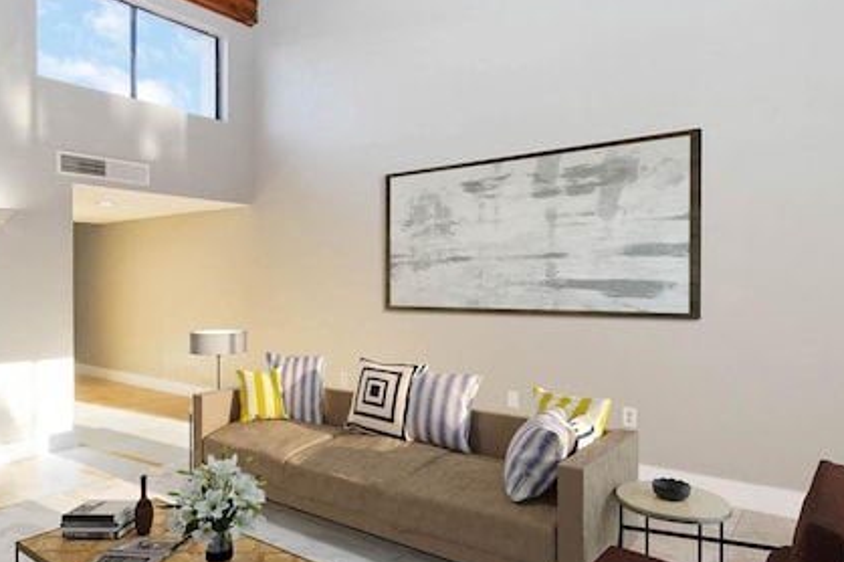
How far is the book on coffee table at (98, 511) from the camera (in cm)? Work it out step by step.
Endpoints: (61, 514), (134, 517)
Physical span ≈ 30.2 cm
Span in the image = √((134 − 61)² + (517 − 514)²) = 73 px
Focal length ≈ 620 px
Distance from the camera = focal length × physical span / span in the image = 620 × 30.2 / 73 = 256.5 cm
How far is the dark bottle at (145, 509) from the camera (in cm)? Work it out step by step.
Endpoints: (145, 474), (143, 536)
Physical span ≈ 25.5 cm
Span in the image = √((145 − 143)² + (536 − 474)²) = 62 px
Distance from the camera = focal length × physical span / span in the image = 620 × 25.5 / 62 = 255.0 cm
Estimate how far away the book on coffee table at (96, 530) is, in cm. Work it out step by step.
Endpoints: (59, 528), (132, 531)
Physical span ≈ 29.7 cm
Span in the image = √((132 − 59)² + (531 − 528)²) = 73 px
Distance from the camera = focal length × physical span / span in the image = 620 × 29.7 / 73 = 252.2 cm
